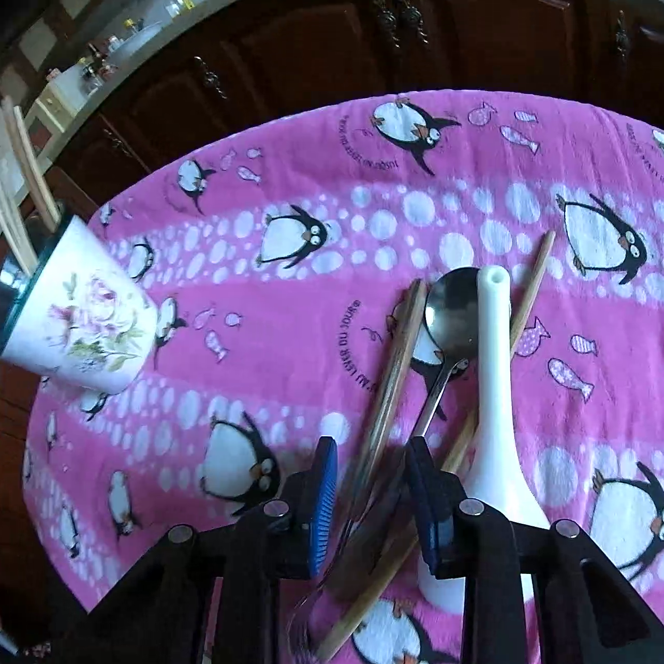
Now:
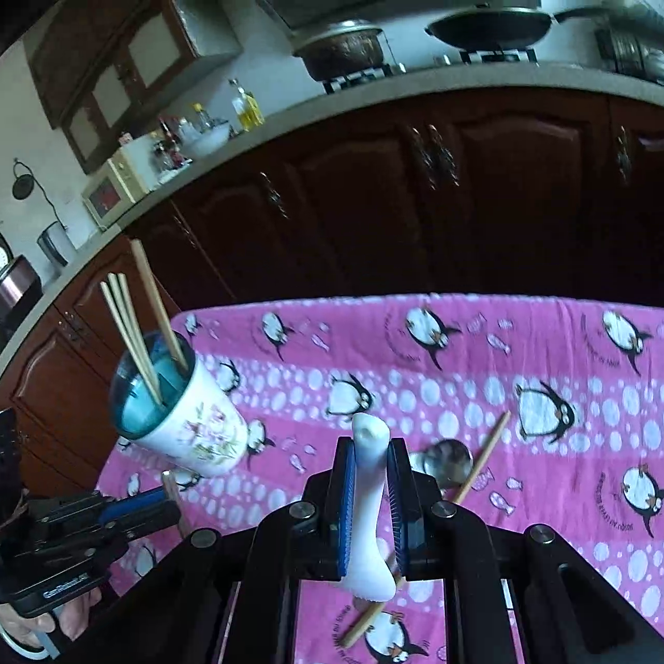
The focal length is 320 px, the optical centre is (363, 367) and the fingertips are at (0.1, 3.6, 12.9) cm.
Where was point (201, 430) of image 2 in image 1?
[77, 318]
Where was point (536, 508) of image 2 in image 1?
[622, 385]
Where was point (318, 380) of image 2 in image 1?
[248, 224]
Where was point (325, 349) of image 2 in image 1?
[255, 181]
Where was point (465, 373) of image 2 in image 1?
[472, 178]
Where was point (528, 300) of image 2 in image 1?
[549, 98]
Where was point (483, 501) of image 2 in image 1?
[541, 376]
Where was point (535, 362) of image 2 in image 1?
[578, 167]
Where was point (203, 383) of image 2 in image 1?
[80, 250]
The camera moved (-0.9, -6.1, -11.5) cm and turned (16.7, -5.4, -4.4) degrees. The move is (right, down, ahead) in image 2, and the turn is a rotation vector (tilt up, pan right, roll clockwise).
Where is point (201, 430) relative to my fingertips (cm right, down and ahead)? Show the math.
In image 1: (77, 318)
Lens distortion: too large to triangulate
Estimated depth ≈ 27.4 cm
Right of the camera ≈ -15.5 cm
Down from the camera ≈ 6.0 cm
From the fingertips = (right, down, depth) − fingertips = (-15.5, 6.0, 27.4) − (0.1, 3.6, 12.9) = (-15.6, 2.4, 14.5) cm
Between the fingers? no
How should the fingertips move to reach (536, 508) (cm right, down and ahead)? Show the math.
In image 1: (622, 385)
Lens distortion: too large to triangulate
Estimated depth ≈ 20.3 cm
Right of the camera ≈ 13.3 cm
Down from the camera ≈ 10.9 cm
From the fingertips = (right, down, depth) − fingertips = (13.3, 10.9, 20.3) − (0.1, 3.6, 12.9) = (13.2, 7.3, 7.4) cm
Between the fingers? no
